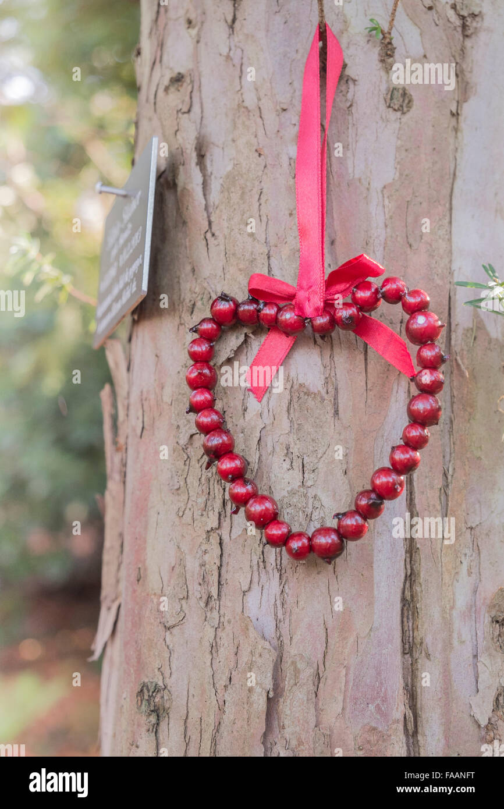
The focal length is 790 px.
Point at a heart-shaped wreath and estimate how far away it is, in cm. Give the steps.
Location: (323, 320)
Endpoints: (306, 555), (327, 29)
Size in pixels = √((327 - 306)² + (555 - 29)²) = 526 px
Actual size ≈ 21.3 cm
Distance = focal length × actual size / size in pixels = 790 × 21.3 / 526 = 32.0 cm
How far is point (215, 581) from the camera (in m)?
0.32
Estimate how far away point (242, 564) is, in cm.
32.1
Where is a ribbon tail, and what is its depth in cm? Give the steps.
Location: (268, 362)
Endpoints: (252, 392), (282, 332)
Size in pixels = √((282 - 252)² + (392 - 332)²) = 67 px
Actual size ≈ 2.8 cm
Distance = focal length × actual size / size in pixels = 790 × 2.8 / 67 = 33.0 cm
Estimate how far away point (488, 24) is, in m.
0.35
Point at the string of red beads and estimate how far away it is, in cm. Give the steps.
Location: (321, 325)
Endpoints: (251, 520), (396, 279)
Size in pixels = √((396 - 251)² + (520 - 279)²) = 281 px
Actual size ≈ 11.2 cm
Distance = focal length × actual size / size in pixels = 790 × 11.2 / 281 = 31.5 cm
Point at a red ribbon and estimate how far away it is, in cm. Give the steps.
Location: (315, 237)
Endpoints: (261, 398), (319, 27)
Size in pixels = √((319 - 261)² + (398 - 27)²) = 376 px
Actual size ≈ 15.4 cm
Distance = focal length × actual size / size in pixels = 790 × 15.4 / 376 = 32.4 cm
